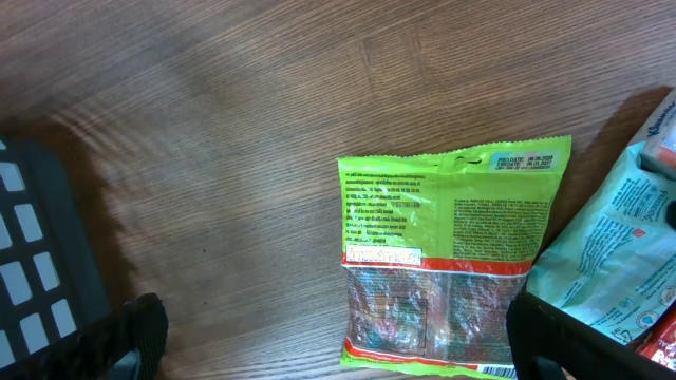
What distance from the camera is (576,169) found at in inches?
9.13

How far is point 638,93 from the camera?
0.22m

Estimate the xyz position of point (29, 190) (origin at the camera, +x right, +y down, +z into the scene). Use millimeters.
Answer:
(-223, 0, 244)

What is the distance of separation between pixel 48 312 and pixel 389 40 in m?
0.30

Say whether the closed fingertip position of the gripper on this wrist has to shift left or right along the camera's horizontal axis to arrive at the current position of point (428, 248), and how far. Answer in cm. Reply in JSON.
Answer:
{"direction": "right", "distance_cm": 5.9}

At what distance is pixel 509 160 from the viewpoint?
0.21 m

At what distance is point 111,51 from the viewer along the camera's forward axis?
26.8 cm

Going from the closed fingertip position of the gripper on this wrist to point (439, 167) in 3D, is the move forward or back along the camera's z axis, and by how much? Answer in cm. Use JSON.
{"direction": "forward", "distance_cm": 12.5}

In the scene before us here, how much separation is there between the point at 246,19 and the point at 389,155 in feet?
0.47

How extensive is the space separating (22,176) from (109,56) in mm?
109

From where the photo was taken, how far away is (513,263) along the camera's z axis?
0.704ft

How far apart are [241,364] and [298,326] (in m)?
0.06

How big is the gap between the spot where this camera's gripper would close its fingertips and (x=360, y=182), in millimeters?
140

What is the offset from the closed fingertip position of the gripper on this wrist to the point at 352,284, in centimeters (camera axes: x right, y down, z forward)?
(1.0, 3.0, 14.0)

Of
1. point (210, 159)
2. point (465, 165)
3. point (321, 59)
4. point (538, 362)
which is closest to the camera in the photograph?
point (538, 362)

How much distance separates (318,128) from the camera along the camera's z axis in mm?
253

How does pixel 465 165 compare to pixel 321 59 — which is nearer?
pixel 465 165

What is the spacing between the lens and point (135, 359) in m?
0.08

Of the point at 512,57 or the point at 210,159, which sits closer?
the point at 512,57

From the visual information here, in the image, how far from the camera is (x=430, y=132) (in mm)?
242

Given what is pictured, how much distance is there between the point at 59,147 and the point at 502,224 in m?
0.35

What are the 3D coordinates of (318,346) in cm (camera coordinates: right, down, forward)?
(-1.7, 12.5, 27.4)

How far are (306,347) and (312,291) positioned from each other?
4.8 cm

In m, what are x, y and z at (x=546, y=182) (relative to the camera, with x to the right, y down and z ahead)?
(0.127, -0.006, 0.209)

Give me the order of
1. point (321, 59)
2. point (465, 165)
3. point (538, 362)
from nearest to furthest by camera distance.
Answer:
1. point (538, 362)
2. point (465, 165)
3. point (321, 59)

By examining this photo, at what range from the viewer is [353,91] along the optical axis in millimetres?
246

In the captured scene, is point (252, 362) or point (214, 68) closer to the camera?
point (214, 68)
